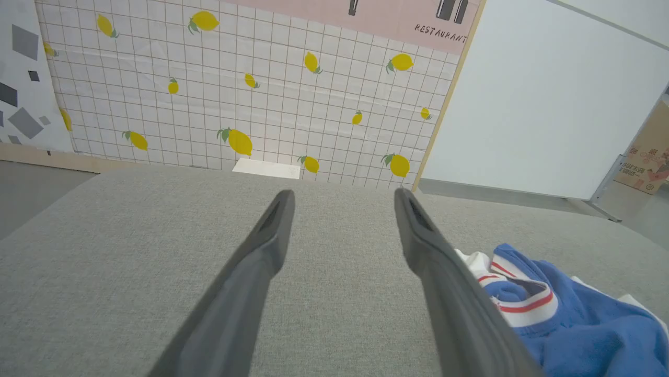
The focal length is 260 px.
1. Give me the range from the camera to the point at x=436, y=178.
about 113.4 cm
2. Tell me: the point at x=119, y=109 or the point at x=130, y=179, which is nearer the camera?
the point at x=130, y=179
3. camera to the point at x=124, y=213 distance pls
about 28.0 cm
